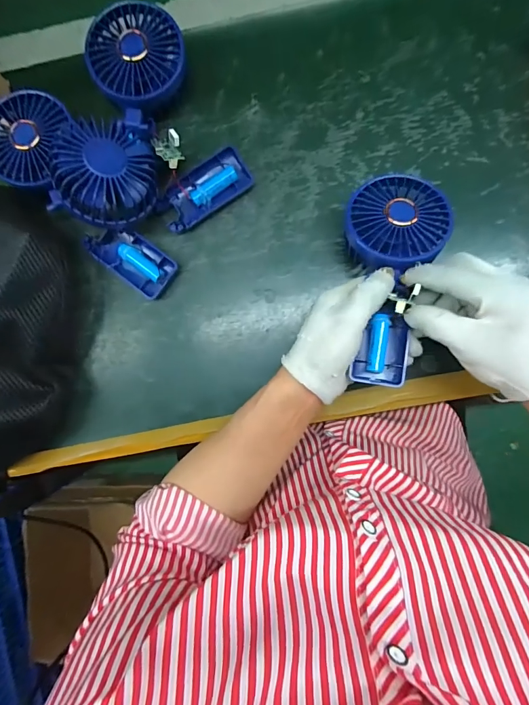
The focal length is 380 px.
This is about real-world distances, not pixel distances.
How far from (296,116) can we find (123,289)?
24.2cm

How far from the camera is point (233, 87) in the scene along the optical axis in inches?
14.92

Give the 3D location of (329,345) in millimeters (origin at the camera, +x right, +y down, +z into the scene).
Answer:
(51, -6, 299)

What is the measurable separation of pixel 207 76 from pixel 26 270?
0.850 ft

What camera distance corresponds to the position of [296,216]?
1.239 ft

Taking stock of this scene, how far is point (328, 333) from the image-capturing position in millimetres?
300

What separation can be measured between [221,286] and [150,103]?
19.3 centimetres

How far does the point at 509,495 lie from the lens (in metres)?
0.965

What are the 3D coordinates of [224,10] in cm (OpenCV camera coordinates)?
(-4.0, -34.9, 38.6)

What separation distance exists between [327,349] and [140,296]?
20.1 cm

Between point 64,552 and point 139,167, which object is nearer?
point 139,167

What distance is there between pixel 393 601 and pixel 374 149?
1.242ft

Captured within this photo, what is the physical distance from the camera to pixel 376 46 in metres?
0.363

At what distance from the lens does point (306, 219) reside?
14.88 inches

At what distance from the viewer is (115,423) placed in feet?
1.287

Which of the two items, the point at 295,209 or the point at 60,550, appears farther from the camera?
the point at 60,550

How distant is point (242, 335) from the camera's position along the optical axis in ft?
1.247

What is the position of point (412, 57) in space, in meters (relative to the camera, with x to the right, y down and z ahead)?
(0.141, -0.281, 0.361)

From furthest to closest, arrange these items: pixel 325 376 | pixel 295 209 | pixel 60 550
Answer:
pixel 60 550 > pixel 295 209 > pixel 325 376

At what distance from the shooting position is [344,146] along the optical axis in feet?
1.223

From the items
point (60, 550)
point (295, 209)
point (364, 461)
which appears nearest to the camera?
point (364, 461)

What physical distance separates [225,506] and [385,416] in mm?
254

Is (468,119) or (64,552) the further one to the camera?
(64,552)
